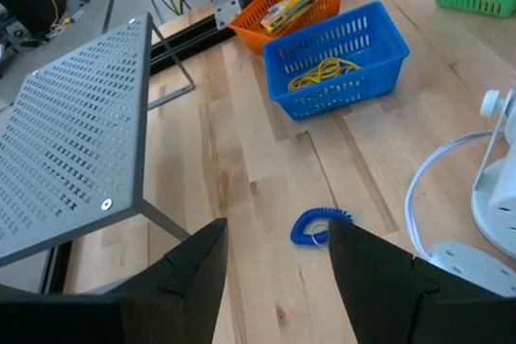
Which side, left or right, should the arm veer to avoid clipping the blue tray at 340,58? Answer: left
Which of the image's two halves, right or left, should you print if you want the part of the blue tray at 340,58 in the print? Answer: right
